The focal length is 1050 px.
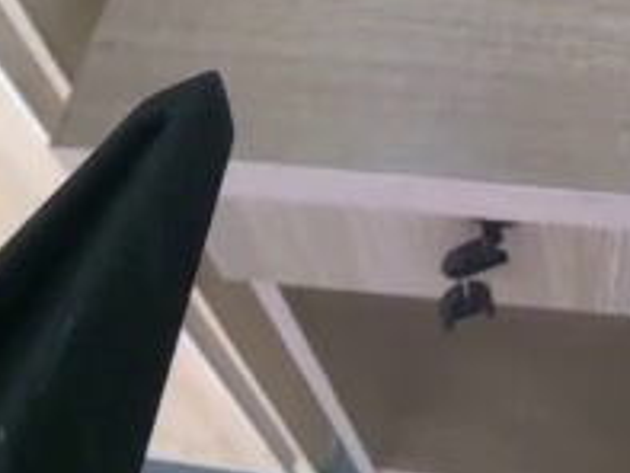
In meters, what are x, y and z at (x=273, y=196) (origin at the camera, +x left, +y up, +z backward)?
(0.015, 0.015, -0.434)

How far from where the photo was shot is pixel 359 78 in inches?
16.96

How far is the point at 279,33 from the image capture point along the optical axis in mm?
449

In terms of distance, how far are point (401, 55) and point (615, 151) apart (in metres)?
0.097

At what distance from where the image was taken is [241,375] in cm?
81.4

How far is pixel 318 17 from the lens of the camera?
0.449 metres

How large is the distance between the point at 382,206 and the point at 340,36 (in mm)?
74

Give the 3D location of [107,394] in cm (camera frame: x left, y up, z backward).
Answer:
(1.8, -1.4, -10.4)

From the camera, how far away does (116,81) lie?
1.478ft

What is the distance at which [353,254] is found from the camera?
50.2 cm

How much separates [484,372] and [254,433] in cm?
21.1

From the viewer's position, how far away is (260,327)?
2.665 ft

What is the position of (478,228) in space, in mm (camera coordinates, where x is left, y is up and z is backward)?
(-70, 2, -455)

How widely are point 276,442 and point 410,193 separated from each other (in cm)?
55.7

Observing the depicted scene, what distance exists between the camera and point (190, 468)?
43.28 inches

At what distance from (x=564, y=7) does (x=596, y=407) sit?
1.890 ft

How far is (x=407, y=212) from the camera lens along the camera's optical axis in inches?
17.93
